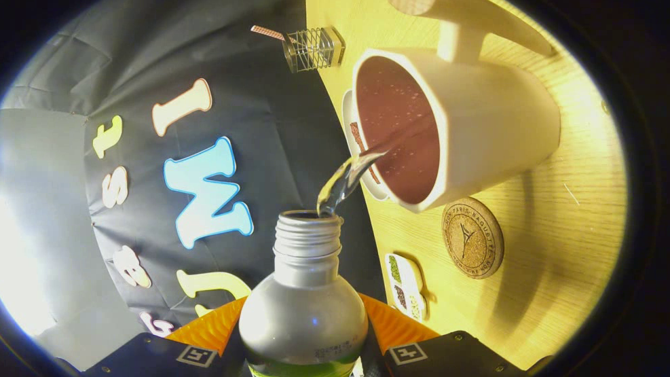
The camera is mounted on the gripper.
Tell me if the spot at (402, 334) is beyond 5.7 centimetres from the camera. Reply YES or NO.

YES.

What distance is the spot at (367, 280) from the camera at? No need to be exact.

62 centimetres.

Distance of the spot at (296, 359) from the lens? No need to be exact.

7 centimetres.

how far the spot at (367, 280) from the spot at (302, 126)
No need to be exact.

57 centimetres.

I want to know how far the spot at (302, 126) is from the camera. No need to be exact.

63 centimetres.

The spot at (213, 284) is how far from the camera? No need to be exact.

60 centimetres.

